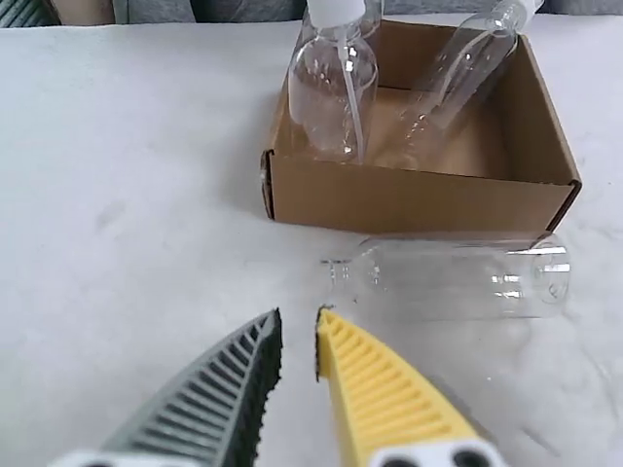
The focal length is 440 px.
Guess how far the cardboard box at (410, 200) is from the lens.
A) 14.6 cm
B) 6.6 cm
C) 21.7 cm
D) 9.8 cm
C
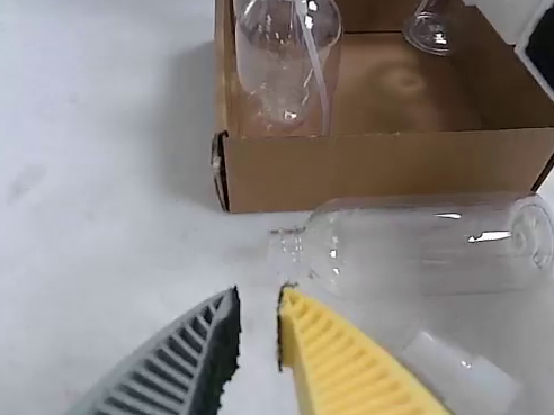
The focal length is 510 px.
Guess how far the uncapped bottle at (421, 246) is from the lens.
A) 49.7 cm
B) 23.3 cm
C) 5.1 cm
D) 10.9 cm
B
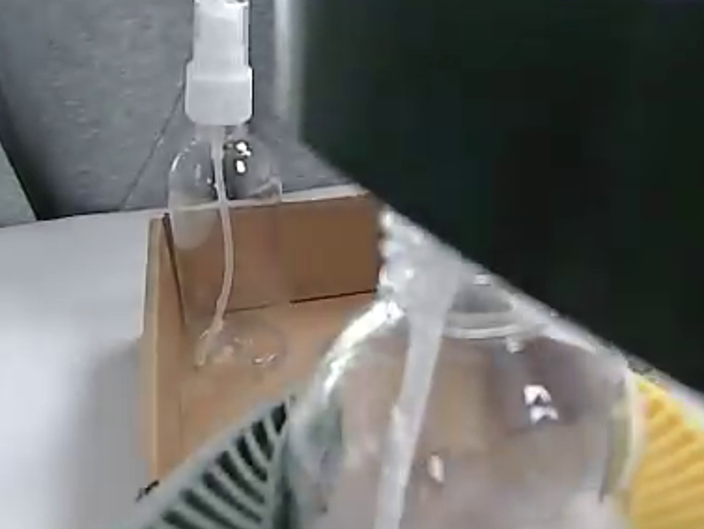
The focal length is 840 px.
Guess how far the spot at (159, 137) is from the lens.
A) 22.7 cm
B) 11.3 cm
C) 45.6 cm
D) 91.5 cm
C
